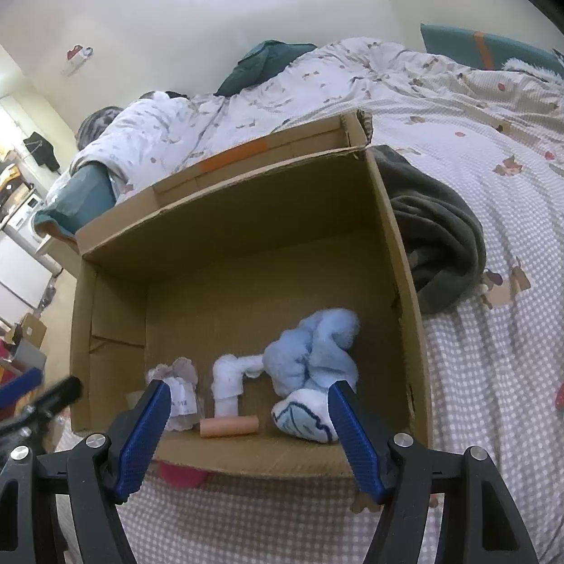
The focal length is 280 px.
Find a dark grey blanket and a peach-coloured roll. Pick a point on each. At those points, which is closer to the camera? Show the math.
Dark grey blanket: pixel (439, 239), depth ≈ 18.9 cm
Peach-coloured roll: pixel (228, 427), depth ≈ 21.9 cm
Depths: 18.9 < 21.9
Answer: dark grey blanket
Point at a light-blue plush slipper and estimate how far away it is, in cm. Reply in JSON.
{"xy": [312, 367], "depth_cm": 19.4}
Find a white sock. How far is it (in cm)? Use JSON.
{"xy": [231, 380], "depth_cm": 23.4}
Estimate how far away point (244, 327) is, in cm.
26.6
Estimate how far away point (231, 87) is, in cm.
104.0
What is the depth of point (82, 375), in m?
0.232
